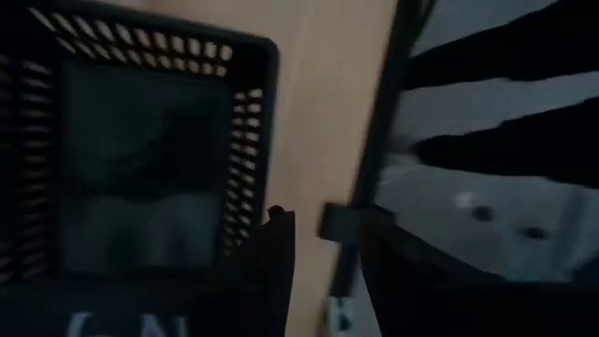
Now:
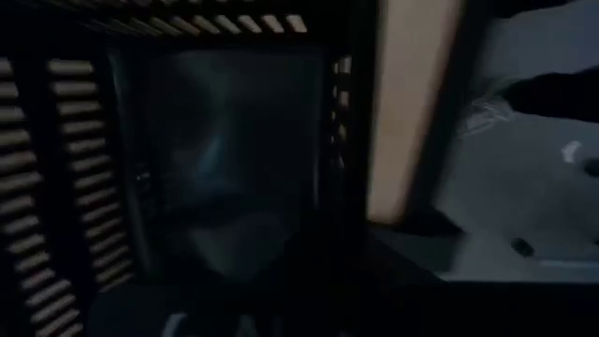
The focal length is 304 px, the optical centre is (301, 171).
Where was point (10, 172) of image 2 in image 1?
out of view
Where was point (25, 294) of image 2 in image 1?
out of view
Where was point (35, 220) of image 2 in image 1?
out of view
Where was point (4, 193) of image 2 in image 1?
out of view
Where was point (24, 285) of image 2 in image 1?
out of view
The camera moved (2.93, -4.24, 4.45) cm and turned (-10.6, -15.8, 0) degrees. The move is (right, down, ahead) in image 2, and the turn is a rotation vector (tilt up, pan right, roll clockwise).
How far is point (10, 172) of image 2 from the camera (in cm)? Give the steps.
Same point in image 1: out of view, so can't triangulate
Depth by eye ≈ 15.7 cm
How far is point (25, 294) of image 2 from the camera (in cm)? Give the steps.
Same point in image 1: out of view, so can't triangulate
Depth by eye ≈ 16.7 cm
